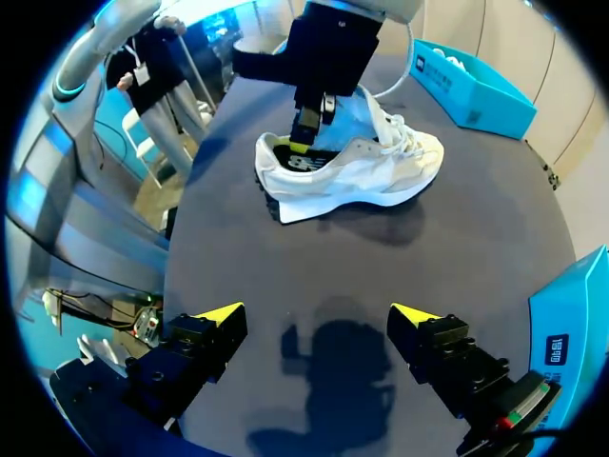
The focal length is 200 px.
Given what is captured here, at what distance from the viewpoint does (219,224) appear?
30.8 centimetres

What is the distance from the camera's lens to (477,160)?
305 millimetres

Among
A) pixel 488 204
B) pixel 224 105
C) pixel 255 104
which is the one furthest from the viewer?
pixel 224 105

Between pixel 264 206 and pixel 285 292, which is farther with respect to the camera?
pixel 264 206

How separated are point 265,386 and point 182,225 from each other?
0.31 metres

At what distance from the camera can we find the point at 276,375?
0.21m

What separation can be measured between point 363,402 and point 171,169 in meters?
2.25

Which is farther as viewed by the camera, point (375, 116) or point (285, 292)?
point (285, 292)

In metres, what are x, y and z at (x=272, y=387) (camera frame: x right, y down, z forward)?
(-0.060, 0.202, 0.204)

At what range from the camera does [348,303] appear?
0.787 feet

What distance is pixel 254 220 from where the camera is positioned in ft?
0.99

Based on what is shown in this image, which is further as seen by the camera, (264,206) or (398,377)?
(264,206)

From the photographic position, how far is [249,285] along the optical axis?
0.26 m

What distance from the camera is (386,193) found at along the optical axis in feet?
0.86

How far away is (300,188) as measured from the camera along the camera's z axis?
0.23 m

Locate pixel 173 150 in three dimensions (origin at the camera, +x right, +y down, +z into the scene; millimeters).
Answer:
(-991, -572, 1024)

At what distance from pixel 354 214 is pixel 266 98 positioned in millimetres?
441

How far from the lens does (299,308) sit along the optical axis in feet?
0.80

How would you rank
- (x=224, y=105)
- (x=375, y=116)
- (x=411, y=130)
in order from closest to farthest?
(x=375, y=116), (x=411, y=130), (x=224, y=105)

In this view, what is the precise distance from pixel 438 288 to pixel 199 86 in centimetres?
212.7

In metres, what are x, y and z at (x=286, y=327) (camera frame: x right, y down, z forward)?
(-0.040, 0.119, 0.236)

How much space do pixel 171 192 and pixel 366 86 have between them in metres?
1.77

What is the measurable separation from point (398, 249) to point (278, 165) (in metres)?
0.19
